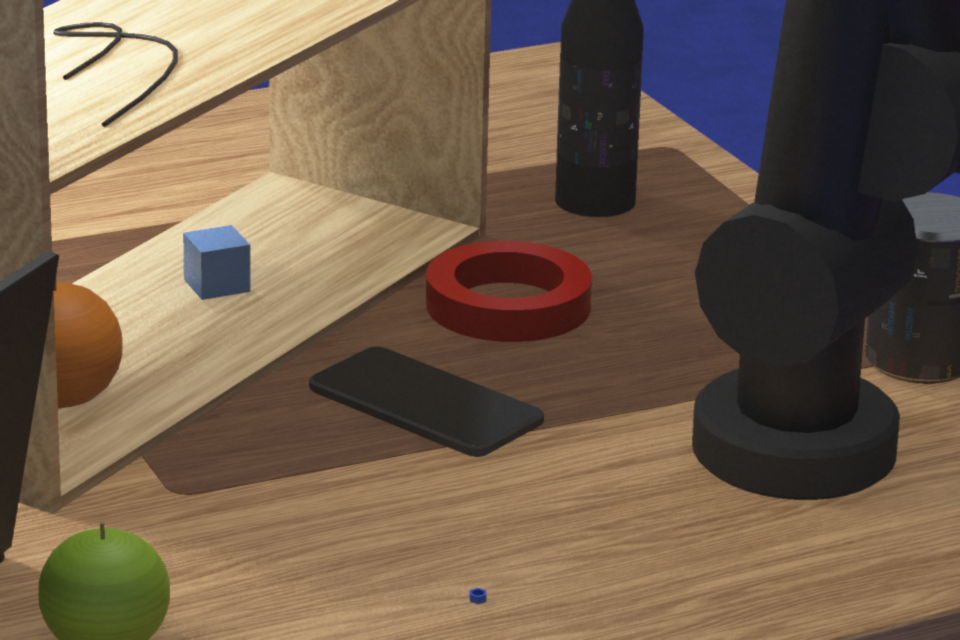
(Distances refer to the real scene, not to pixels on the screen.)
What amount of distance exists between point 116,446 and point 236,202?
1.277ft

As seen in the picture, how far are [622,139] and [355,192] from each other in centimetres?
20.1

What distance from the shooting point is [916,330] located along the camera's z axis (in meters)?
2.209

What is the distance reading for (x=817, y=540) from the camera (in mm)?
2035

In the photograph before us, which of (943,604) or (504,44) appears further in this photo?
(504,44)

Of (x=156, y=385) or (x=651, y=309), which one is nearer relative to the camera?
(x=156, y=385)

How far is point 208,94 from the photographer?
2.085 m

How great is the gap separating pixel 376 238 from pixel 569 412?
0.933 ft

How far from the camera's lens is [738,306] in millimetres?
2052

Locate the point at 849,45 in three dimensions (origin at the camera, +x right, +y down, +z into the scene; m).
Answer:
(0.217, -0.161, 1.968)

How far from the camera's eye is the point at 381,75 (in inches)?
95.24

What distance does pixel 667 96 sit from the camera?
494.0cm

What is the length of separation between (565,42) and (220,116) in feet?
1.104

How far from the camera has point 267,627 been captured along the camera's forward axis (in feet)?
6.325

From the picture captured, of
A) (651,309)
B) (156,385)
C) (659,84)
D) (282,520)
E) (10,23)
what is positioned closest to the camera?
(10,23)

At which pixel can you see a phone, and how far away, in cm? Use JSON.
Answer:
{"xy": [427, 401], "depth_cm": 217.1}

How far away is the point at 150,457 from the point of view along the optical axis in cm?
211.0

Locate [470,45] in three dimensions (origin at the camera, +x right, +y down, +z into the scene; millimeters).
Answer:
(-7, -194, 2368)
